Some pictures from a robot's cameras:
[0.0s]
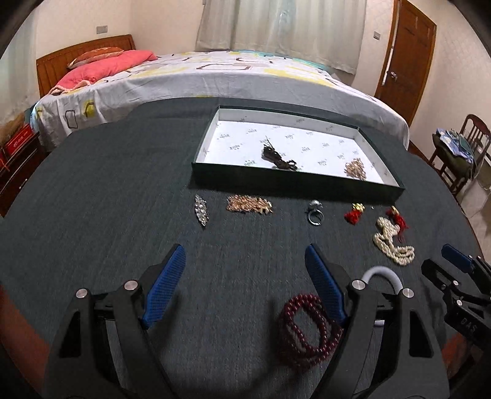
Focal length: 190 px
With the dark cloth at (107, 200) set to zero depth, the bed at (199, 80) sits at 32 cm.
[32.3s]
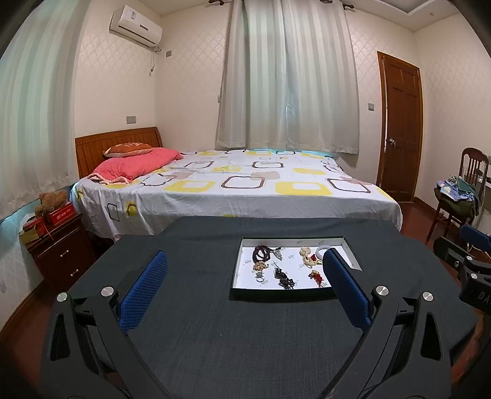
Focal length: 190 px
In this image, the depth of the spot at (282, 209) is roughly 77 cm.
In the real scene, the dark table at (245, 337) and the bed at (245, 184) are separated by 74 cm, point to point.
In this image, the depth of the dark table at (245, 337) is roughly 28 cm.
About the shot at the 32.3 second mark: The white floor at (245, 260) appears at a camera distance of 50 cm.
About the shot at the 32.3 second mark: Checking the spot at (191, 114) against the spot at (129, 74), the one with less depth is the spot at (129, 74).
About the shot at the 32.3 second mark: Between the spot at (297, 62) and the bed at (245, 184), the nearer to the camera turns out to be the bed at (245, 184).
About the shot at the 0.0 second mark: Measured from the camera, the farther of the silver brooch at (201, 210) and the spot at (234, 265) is the silver brooch at (201, 210).
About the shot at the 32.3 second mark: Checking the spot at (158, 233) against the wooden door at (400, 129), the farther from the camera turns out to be the wooden door at (400, 129).
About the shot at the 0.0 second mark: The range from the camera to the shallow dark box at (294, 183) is 23 cm.
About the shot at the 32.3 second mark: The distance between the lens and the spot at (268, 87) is 179 cm.
